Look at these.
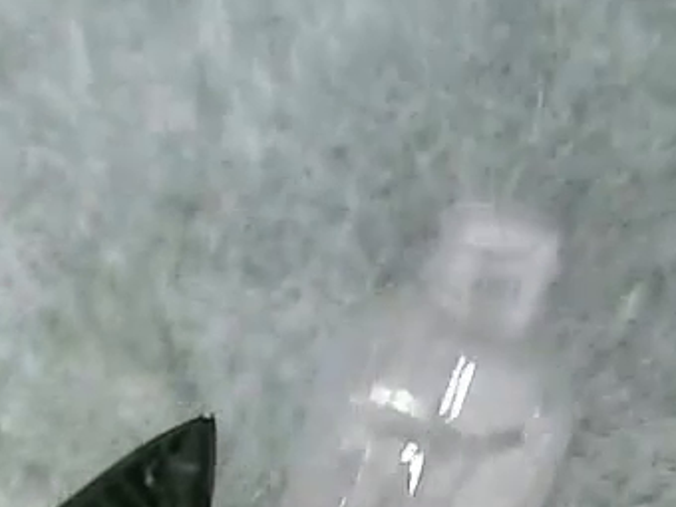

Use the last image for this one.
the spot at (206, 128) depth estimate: 15 cm.
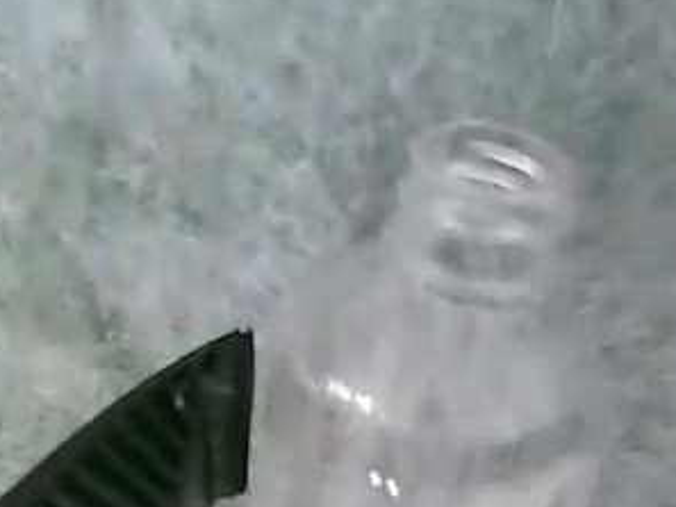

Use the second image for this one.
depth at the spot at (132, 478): 11 cm.
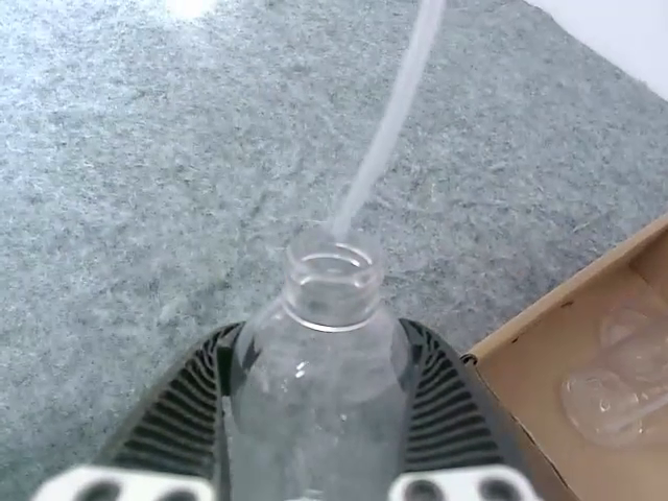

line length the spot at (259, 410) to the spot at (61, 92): 30 cm.
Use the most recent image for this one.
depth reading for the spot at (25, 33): 34 cm.
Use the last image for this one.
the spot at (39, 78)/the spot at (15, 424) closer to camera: The spot at (15, 424).
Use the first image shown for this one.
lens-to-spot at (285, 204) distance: 16 cm.
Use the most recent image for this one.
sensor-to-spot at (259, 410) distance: 12 cm.
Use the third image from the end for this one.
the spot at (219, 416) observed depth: 17 cm.
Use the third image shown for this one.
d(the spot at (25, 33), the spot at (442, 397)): 40 cm.
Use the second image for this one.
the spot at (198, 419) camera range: 12 cm.
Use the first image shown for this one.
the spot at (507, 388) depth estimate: 17 cm.
